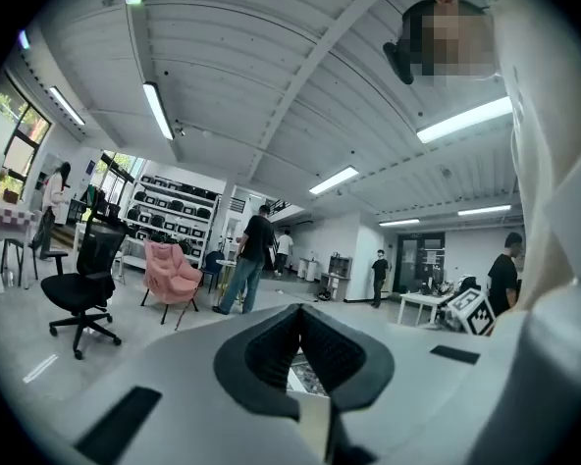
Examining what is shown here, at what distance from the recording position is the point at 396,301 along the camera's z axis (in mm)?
4401

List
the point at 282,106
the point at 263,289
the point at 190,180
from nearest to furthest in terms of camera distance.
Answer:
the point at 282,106, the point at 263,289, the point at 190,180

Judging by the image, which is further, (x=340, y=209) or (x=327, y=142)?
(x=340, y=209)

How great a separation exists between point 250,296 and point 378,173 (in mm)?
3160

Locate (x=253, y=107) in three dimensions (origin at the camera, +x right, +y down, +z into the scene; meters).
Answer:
(-0.529, -1.730, 1.676)

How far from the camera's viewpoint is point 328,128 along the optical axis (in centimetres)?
182.9

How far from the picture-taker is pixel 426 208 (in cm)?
308.4

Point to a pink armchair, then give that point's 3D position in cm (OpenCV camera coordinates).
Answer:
[172,271], at (-167.2, 54.0, 176.3)

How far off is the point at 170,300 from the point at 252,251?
1243 millimetres

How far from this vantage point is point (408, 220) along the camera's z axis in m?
3.22

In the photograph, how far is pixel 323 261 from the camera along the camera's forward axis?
513.2 cm

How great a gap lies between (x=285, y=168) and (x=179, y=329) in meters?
3.29

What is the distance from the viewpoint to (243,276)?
2085 millimetres

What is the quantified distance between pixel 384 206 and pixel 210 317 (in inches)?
187.20

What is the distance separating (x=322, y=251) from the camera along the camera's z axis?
5.29 meters

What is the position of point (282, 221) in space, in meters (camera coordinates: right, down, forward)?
(-0.342, -0.459, 5.992)

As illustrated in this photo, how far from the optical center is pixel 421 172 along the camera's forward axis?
2.04 meters

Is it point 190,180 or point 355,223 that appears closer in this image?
point 355,223
